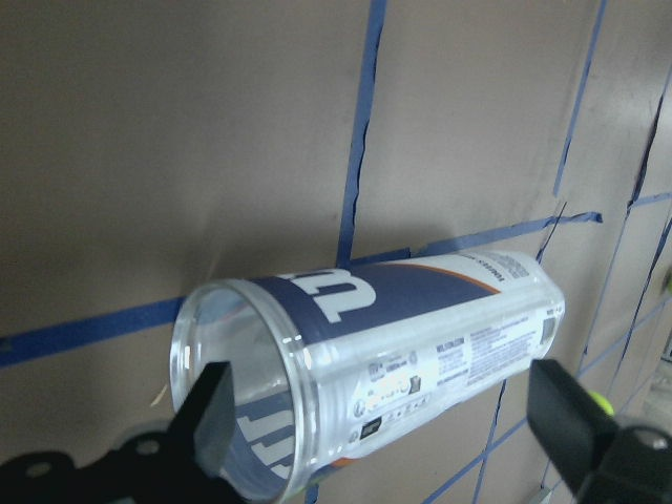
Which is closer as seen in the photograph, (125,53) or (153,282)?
(125,53)

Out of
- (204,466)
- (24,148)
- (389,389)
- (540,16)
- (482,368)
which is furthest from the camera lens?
(540,16)

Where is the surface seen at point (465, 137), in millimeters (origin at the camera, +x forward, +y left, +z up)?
(289, -71, 67)

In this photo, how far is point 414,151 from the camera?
258 millimetres

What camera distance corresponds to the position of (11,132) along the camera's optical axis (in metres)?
0.132

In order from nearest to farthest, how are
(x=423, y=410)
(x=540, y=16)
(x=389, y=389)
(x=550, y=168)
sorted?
(x=389, y=389) → (x=423, y=410) → (x=540, y=16) → (x=550, y=168)

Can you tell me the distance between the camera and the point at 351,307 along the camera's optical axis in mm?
173

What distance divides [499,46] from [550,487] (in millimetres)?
651

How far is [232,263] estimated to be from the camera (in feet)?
0.647

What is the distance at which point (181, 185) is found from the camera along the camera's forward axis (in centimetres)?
17.1

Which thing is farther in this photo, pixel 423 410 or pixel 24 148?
pixel 423 410

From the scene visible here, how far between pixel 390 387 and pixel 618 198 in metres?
0.479

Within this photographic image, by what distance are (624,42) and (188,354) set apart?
0.430 metres

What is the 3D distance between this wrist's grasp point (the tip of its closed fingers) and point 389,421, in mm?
27

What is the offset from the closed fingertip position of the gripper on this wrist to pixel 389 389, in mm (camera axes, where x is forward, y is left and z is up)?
(11, -4, -9)

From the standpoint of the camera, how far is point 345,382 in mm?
155

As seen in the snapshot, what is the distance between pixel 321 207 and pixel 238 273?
0.049m

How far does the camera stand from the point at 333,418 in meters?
0.151

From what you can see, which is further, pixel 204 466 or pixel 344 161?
pixel 344 161

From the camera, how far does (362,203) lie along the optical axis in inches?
9.51

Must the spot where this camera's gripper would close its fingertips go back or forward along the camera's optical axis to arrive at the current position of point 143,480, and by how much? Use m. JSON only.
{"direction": "back", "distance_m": 0.070}

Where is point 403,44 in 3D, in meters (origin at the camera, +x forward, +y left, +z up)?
(0.228, -0.028, 0.096)

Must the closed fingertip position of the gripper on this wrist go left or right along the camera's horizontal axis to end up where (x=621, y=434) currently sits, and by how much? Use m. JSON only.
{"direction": "right", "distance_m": 0.048}

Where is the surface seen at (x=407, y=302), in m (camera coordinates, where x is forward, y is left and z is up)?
(0.192, -0.025, -0.021)

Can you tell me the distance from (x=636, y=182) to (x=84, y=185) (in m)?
0.596

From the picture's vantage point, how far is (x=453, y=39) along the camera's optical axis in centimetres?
25.3

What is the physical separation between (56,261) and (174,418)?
0.233 ft
